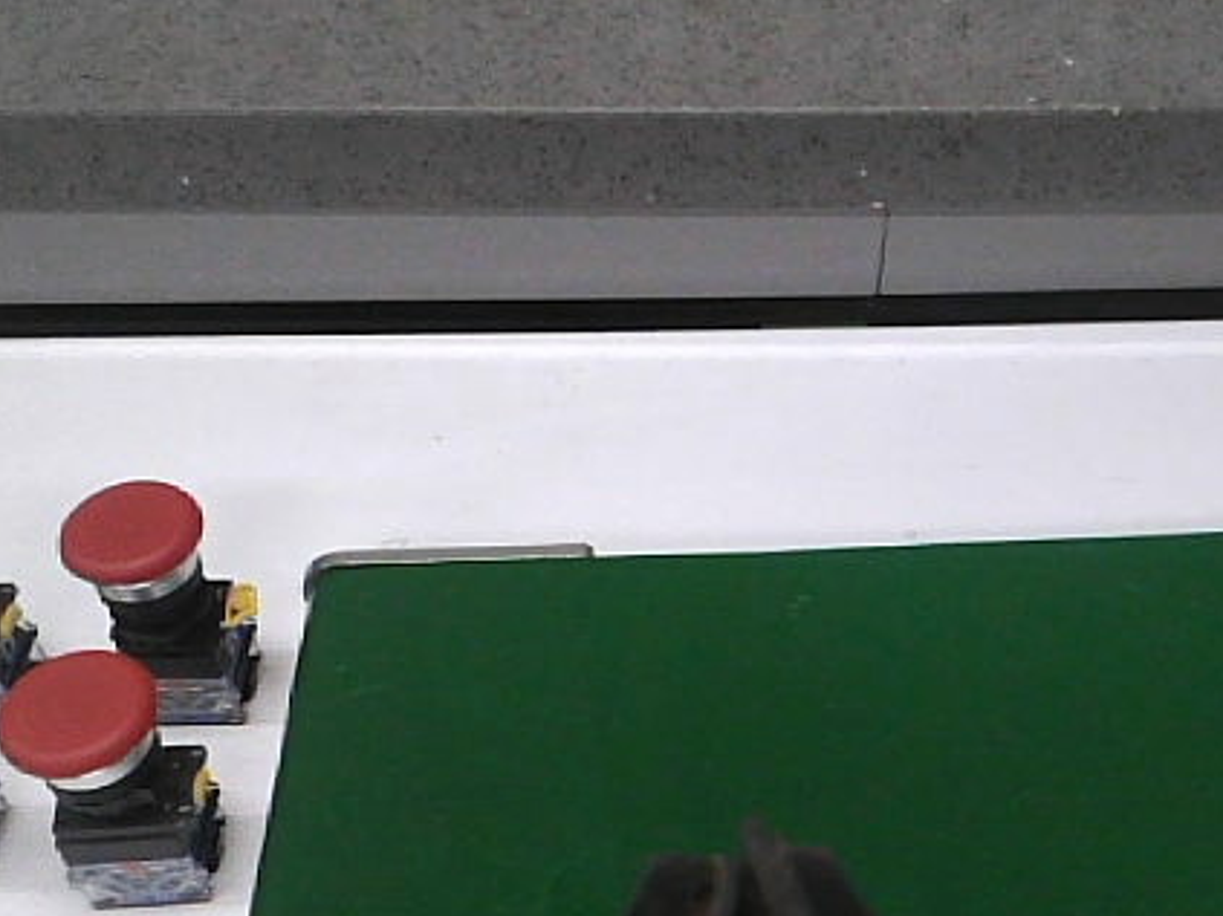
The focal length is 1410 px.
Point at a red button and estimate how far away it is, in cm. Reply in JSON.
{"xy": [128, 533], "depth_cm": 39.2}
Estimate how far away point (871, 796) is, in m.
0.35
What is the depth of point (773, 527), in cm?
50.1
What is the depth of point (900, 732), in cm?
35.8
